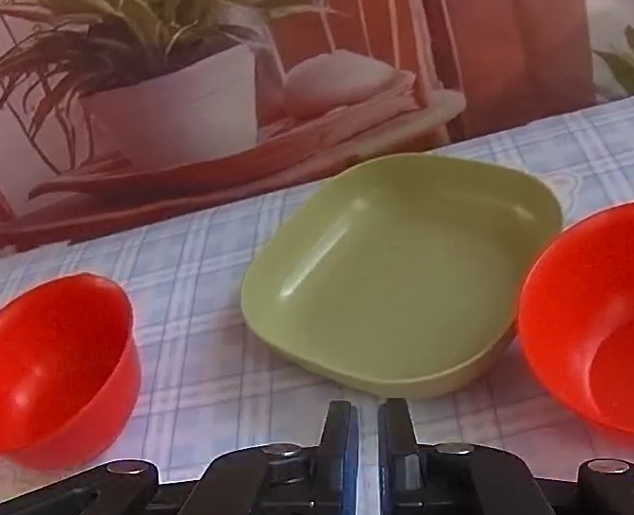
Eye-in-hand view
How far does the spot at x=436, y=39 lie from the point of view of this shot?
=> Around 20.9 inches.
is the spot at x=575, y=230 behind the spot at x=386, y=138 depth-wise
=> No.
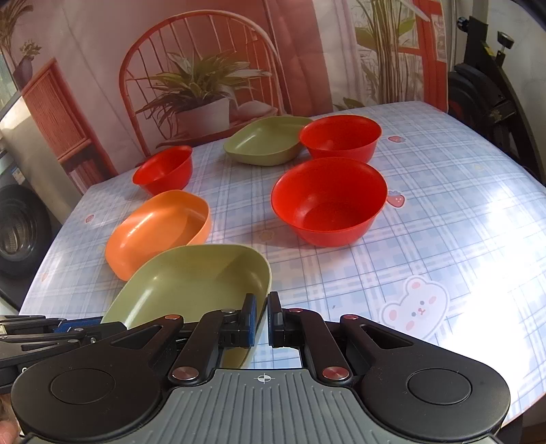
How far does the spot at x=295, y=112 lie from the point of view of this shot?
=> Around 24.6 inches.
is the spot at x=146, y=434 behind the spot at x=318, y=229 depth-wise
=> No.
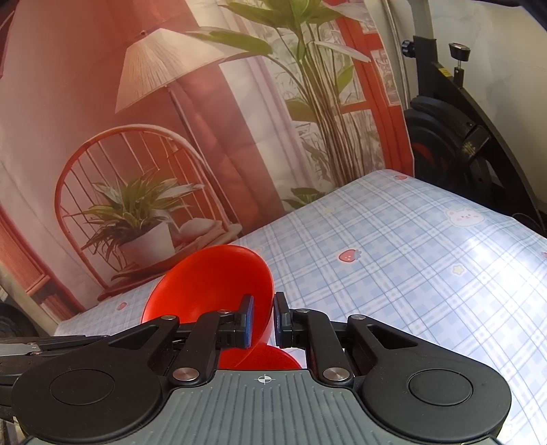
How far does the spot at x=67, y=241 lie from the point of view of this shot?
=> Around 20.5 inches.
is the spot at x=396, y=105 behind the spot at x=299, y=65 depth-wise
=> Yes.
